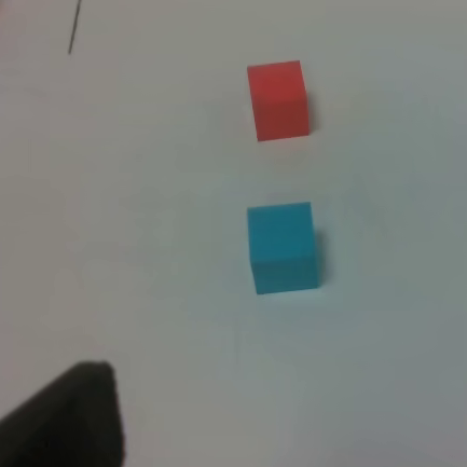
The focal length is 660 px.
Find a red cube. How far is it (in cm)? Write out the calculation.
Pixel: (276, 84)
Opposite edges: (275, 64), (284, 137)
Size in the image = √((284 − 275)² + (137 − 64)²) = 74 px
True size ≈ 5.5 cm
Distance from the camera = focal length × true size / size in the image = 660 × 5.5 / 74 = 49.1 cm
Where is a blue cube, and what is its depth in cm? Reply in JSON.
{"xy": [284, 256], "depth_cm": 39.4}
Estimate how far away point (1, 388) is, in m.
0.39
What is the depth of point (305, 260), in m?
0.40
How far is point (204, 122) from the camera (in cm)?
53.1
